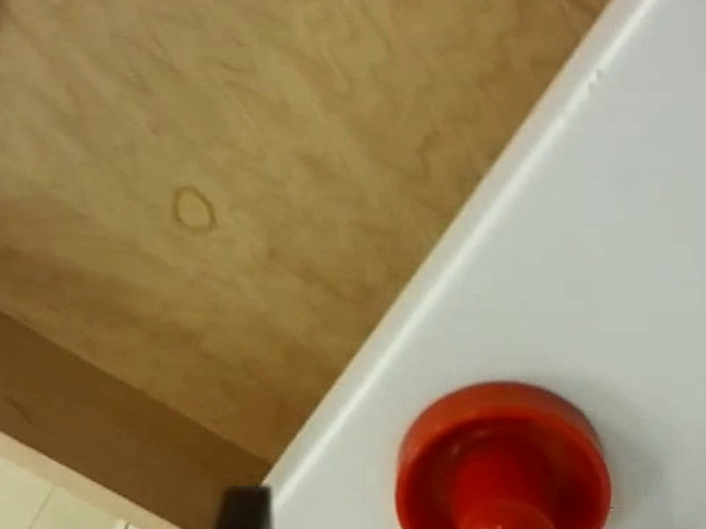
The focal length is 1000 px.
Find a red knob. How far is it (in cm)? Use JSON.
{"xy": [504, 479], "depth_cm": 32.9}
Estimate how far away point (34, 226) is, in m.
0.510
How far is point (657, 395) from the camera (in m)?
0.347
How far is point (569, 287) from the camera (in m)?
0.328
